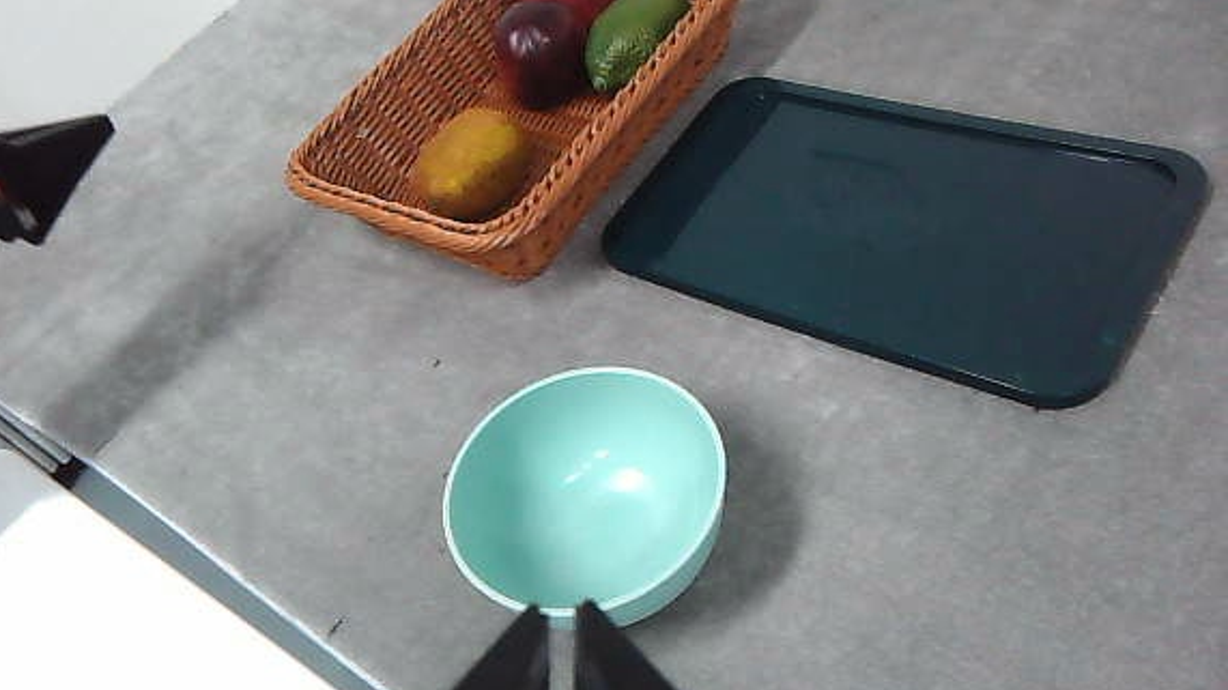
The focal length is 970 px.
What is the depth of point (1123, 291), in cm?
43.4
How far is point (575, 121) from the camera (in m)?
0.618
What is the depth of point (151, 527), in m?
0.531
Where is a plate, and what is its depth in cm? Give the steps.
Pixel: (906, 237)
Endpoints: (671, 145), (1160, 296)
Span in pixels = sqrt((1160 - 671)^2 + (296 - 145)^2) = 512 px
True span: about 27.3 cm
Distance = focal length * true span / span in pixels = 970 * 27.3 / 512 = 51.7 cm
